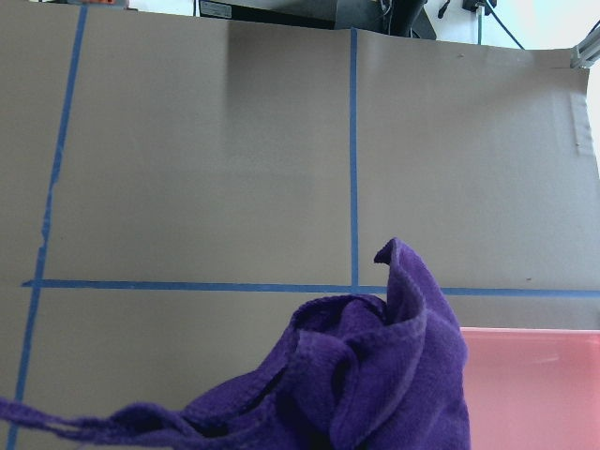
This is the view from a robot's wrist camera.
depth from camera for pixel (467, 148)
66.4 cm

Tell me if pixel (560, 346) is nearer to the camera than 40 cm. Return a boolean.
False

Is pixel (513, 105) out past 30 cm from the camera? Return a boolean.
True

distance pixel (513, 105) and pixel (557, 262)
25.6 cm

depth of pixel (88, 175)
57.5 cm

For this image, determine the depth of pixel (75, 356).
52.2 cm

